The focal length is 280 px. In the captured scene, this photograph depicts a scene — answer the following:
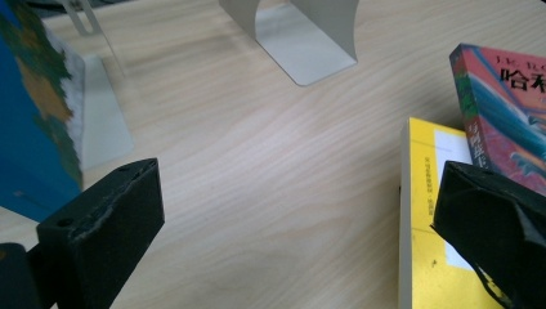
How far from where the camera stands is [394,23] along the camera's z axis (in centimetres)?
37.7

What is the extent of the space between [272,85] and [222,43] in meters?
0.087

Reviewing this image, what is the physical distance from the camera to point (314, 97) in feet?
0.972

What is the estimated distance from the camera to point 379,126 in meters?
0.284

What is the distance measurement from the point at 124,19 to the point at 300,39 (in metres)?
0.214

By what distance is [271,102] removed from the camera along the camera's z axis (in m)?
0.287

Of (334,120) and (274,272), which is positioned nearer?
(274,272)

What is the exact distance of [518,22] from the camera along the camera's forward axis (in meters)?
0.407

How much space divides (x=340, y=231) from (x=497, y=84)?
176 millimetres

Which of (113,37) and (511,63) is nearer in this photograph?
(511,63)

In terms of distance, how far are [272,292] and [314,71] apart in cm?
23.0

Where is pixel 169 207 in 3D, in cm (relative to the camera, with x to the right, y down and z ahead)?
(-8.2, 4.2, 22.2)

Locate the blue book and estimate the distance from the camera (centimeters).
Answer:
(31, 116), 18.2 centimeters

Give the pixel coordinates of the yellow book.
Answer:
[429, 219]

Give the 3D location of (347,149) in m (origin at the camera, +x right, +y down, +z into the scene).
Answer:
(0.071, -0.004, 0.265)

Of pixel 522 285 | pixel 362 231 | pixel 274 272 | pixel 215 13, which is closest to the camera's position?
pixel 522 285

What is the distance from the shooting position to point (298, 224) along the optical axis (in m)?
0.224

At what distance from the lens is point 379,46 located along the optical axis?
13.74 inches

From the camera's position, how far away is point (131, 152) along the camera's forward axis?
0.803 ft
